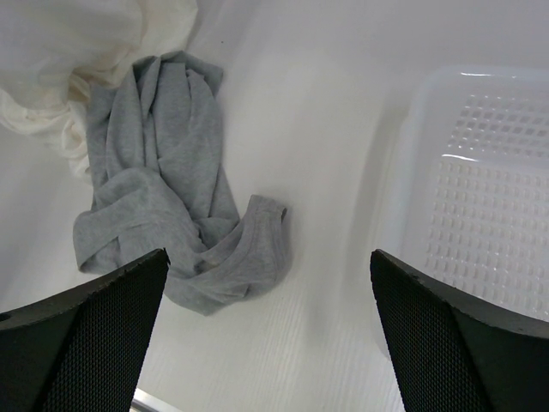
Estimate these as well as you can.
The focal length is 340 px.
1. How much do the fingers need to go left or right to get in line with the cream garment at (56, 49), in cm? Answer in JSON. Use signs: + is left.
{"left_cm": 24.2}
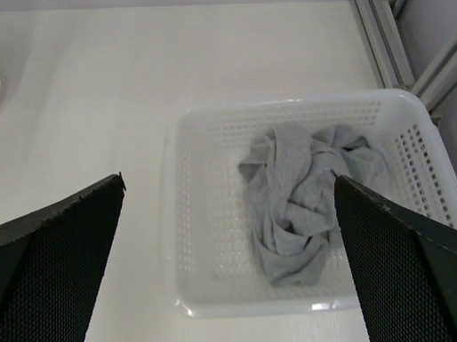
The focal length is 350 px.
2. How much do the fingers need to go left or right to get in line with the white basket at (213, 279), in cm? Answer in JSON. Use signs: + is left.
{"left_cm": 2.4}
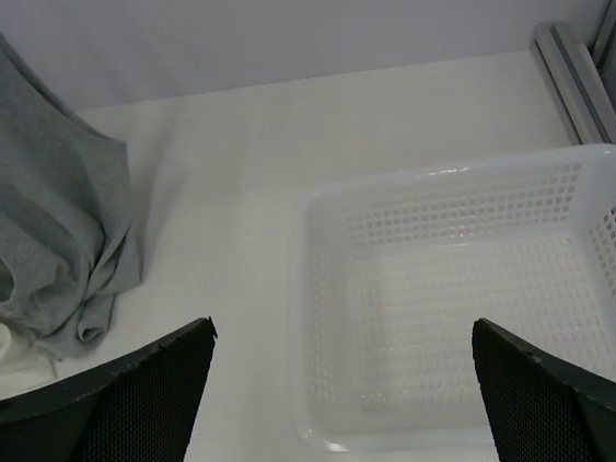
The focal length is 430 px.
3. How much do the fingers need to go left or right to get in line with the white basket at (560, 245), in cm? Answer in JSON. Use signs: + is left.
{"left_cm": -24.6}
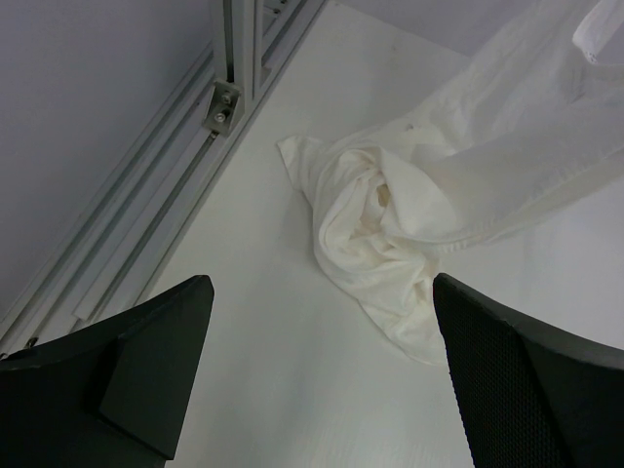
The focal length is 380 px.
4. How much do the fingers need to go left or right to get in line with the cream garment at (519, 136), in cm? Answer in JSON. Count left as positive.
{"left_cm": -13.5}
